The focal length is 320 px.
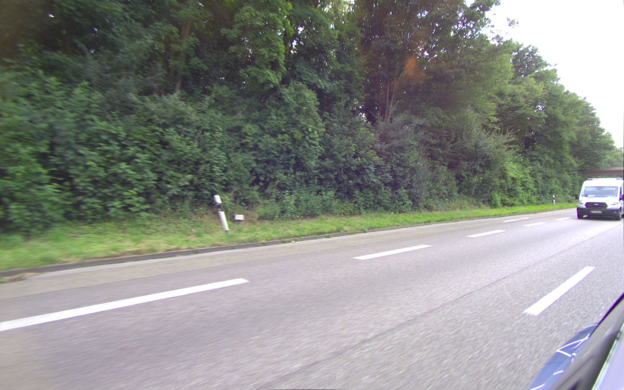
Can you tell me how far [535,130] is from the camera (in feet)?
137

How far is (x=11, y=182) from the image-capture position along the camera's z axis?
7748mm

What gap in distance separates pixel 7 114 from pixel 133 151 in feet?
9.56

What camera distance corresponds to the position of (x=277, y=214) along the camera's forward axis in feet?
41.4

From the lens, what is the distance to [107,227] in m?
8.99

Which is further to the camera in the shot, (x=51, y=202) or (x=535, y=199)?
(x=535, y=199)

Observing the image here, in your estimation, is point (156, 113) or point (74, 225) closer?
point (74, 225)

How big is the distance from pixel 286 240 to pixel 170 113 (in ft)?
19.3

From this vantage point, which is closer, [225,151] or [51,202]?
[51,202]

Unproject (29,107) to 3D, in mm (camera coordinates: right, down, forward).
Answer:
(-8508, -2461, 9862)

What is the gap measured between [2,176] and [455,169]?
26351mm

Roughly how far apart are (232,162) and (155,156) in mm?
2689

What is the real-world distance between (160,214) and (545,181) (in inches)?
1626

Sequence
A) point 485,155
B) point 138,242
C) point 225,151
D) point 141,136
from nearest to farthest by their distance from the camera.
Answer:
1. point 138,242
2. point 141,136
3. point 225,151
4. point 485,155

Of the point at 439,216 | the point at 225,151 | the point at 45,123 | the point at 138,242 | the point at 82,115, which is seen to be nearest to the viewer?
the point at 138,242

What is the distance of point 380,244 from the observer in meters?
9.21

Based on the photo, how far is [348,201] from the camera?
15916 millimetres

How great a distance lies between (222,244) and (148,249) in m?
1.79

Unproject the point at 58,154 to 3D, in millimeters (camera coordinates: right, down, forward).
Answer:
(-6873, -969, 8871)

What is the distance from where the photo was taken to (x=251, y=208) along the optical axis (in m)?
12.5

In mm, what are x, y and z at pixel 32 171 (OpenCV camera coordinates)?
(-6899, -473, 8069)

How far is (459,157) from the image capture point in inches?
1050

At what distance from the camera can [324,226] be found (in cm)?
1181
